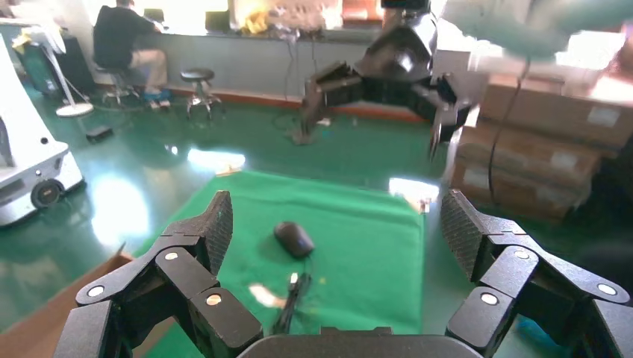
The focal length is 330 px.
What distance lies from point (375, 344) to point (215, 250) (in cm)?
8.2

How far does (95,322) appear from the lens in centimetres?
7.9

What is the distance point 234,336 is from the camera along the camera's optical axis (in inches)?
2.94

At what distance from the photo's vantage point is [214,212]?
135mm

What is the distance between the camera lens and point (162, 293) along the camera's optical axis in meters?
0.100

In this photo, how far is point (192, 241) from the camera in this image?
115 millimetres

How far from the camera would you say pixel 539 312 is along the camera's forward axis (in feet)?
0.329

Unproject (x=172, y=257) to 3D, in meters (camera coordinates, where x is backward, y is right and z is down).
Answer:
(-0.104, -0.047, 0.024)

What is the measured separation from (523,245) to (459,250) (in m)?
0.029

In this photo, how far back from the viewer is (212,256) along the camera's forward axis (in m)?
0.127

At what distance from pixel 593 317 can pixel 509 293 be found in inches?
0.85

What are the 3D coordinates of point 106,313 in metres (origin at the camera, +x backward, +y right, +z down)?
(-0.082, -0.054, 0.033)

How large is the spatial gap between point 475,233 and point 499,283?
0.115ft

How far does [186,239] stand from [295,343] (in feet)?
0.208

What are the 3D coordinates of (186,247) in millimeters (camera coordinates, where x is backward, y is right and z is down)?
(-113, -46, 23)

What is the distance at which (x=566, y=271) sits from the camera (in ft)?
0.322

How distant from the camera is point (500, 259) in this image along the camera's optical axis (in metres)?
0.101
